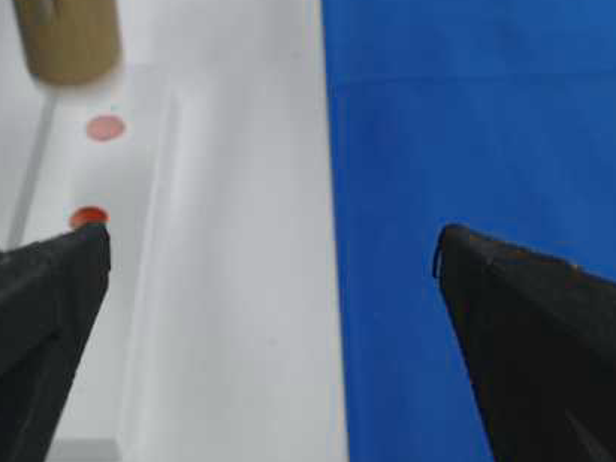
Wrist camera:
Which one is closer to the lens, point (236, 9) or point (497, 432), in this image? point (497, 432)
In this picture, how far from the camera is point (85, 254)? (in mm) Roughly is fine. 151 millimetres
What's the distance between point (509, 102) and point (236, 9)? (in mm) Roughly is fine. 169 millimetres
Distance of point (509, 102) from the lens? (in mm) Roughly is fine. 512 millimetres
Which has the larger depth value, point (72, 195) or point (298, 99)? point (298, 99)
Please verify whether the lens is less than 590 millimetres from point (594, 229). yes
